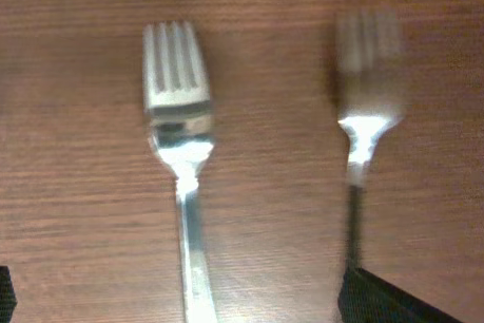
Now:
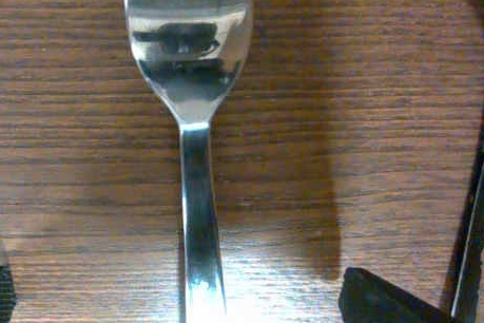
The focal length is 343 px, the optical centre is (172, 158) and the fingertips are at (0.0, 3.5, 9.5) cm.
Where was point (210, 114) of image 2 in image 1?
[199, 168]
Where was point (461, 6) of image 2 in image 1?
[323, 107]
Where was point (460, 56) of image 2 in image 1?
[327, 133]
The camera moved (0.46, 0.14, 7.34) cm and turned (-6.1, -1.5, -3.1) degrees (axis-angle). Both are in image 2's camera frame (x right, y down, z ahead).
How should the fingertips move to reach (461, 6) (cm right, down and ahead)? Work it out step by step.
Same point in image 1: (323, 107)
Lens distortion: small
With the camera's turn undone = (323, 107) rotated by (6.1, 1.5, 3.1) degrees = (341, 77)
Shift in x = 341 - 461 = -120 px
Pixels from centre = 341 - 172 = 169 px
Depth = (focal length · move right - pixels from centre · move ahead) / shift = (343 · 0.46 - 169 · 7.34) / (-120) = (157.78 - 1240.46) / (-120) = -1082.68 / (-120) = 9.0 cm
Right of the camera = (x - centre x) · depth / focal length = (461 - 172) · 9.0 / 343 = 7.6 cm
Down from the camera = (y - centre y) · depth / focal length = (6 - 158) · 9.0 / 343 = -4.0 cm
From the fingertips = (right, down, depth) - fingertips = (7.6, -4.0, 9.0) - (0.0, 3.5, 9.5) = (7.6, -7.5, -0.5) cm
Would the fingertips close on that exact spot? no
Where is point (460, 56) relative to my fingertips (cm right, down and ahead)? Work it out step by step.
Same point in image 1: (327, 133)
Lens distortion: small
With the camera's turn undone = (327, 133) rotated by (6.1, 1.5, 3.1) degrees = (342, 104)
Shift in x = 342 - 460 = -118 px
Pixels from centre = 342 - 172 = 170 px
Depth = (focal length · move right - pixels from centre · move ahead) / shift = (343 · 0.46 - 170 · 7.34) / (-118) = (157.78 - 1247.8) / (-118) = -1090.02 / (-118) = 9.2 cm
Right of the camera = (x - centre x) · depth / focal length = (460 - 172) · 9.2 / 343 = 7.7 cm
Down from the camera = (y - centre y) · depth / focal length = (56 - 158) · 9.2 / 343 = -2.7 cm
From the fingertips = (right, down, depth) - fingertips = (7.7, -2.7, 9.2) - (0.0, 3.5, 9.5) = (7.7, -6.2, -0.3) cm
Would the fingertips close on that exact spot? no
